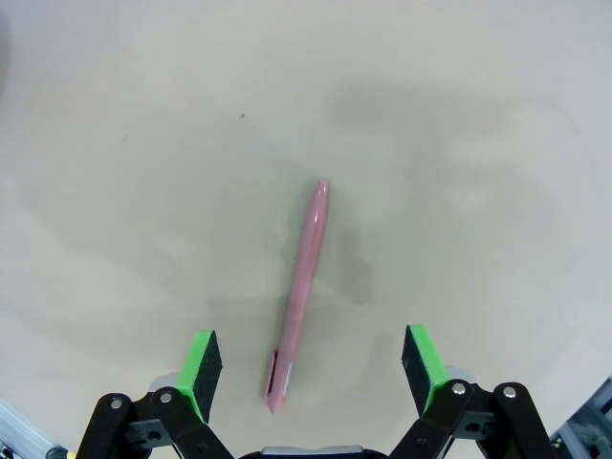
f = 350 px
- Which lies at the greater depth: the spot at pixel <109, 402> or the dark red pen at <299, 295>? Answer in JSON.
- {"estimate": "dark red pen at <299, 295>"}
- Of the spot at pixel <149, 303> and the spot at pixel <515, 107>, which one is farther from the camera? Answer in JSON.
- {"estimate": "spot at pixel <149, 303>"}
- In this picture, how far from the camera is the spot at pixel <287, 409>? Answer in cm. Answer in JSON.
- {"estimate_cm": 20.2}
- What depth does the camera see the spot at pixel <398, 70> at? Answer in cm. Answer in JSON.
- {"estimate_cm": 13.4}
- Please report the distance between the lens and the spot at pixel <246, 264>. Answer in cm. Answer in JSON.
- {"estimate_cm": 16.8}
